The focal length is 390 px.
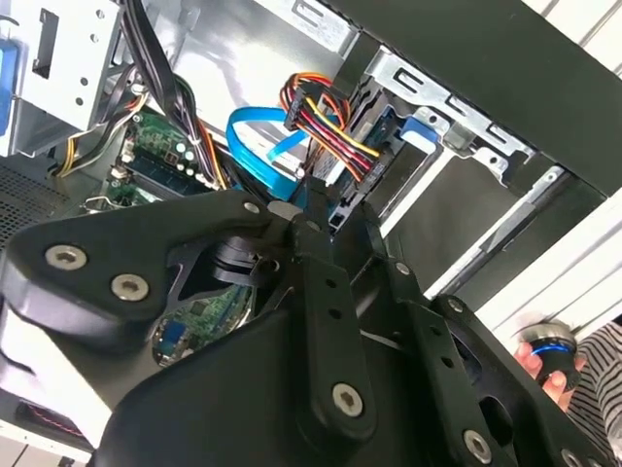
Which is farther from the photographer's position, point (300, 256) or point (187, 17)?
point (187, 17)

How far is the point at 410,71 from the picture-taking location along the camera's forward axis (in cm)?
15.2

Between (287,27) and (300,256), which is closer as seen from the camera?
(300,256)

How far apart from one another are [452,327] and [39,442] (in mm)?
373

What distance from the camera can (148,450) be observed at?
5.3 cm

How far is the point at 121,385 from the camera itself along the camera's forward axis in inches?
2.58

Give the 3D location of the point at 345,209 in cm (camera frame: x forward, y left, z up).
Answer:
(20.5, -1.9, 1.1)

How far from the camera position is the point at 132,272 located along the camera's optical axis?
74mm

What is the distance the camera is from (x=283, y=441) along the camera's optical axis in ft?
0.20

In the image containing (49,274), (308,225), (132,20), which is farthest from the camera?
(132,20)

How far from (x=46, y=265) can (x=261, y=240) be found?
0.06 meters

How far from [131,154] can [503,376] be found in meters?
0.33

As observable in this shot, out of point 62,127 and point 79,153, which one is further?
point 79,153

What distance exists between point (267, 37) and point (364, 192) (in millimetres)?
180

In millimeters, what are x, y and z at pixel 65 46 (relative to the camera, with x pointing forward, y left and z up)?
(163, 104, 79)

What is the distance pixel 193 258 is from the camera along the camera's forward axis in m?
0.10

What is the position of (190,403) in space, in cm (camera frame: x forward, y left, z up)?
(6.1, 1.9, -2.7)

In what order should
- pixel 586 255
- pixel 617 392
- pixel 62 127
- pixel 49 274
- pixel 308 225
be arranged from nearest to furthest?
pixel 49 274 → pixel 308 225 → pixel 62 127 → pixel 586 255 → pixel 617 392

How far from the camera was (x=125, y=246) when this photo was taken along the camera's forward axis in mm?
79

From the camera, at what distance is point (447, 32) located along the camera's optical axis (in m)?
0.14

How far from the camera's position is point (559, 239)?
181mm

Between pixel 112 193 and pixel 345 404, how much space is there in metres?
0.36

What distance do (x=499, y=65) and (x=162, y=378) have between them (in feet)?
0.50
